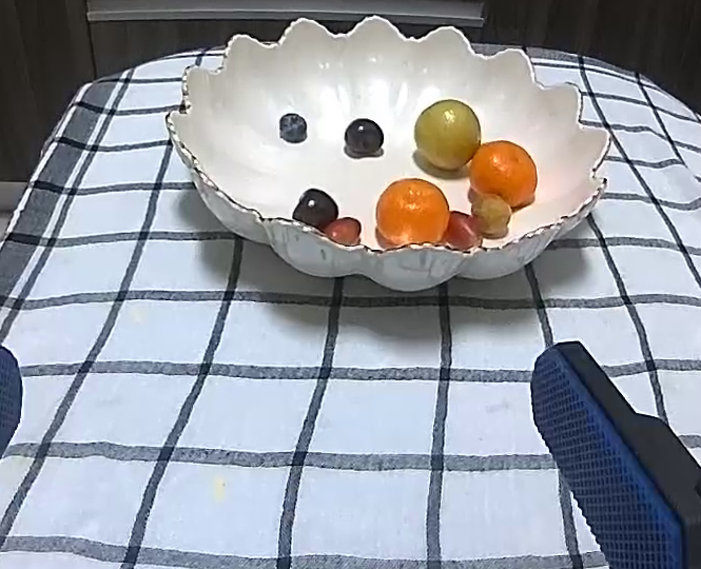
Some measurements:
> What's the distance to the spot at pixel (562,397) from the camera position in centimeters?
10.8 centimetres
> Depth ordering question: the spot at pixel (545,389) in front of the spot at pixel (115,156) relative to the camera?
yes
> Depth reading at the spot at pixel (614,315) in centimeters?
37.3 centimetres
> closest to cam between the spot at pixel (245,136) and the spot at pixel (22,235)?
the spot at pixel (22,235)
> At what distance from the camera does the spot at pixel (341,324) appear in centimeters?
36.2 centimetres
> Give the 3D distance separating the spot at pixel (562,397) and the spot at pixel (614,315). [centimeters]
29.2 centimetres
> From the spot at pixel (341,324), how far is the spot at pixel (545,389) in centimeters?
25.0 centimetres
> How much is the distance from the spot at pixel (115,156) to the spot at pixel (22,235) in centimeters?
10.7 centimetres
